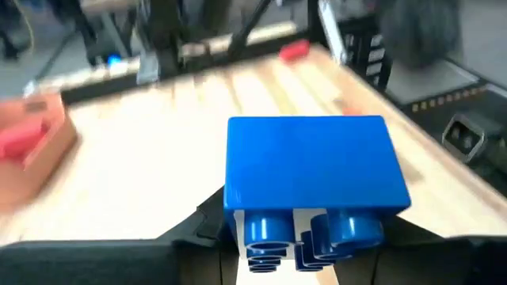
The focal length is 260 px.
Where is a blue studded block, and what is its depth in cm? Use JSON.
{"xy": [315, 187], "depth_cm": 6.0}
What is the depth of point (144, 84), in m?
0.612
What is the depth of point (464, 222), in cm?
27.4
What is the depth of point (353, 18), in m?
0.606
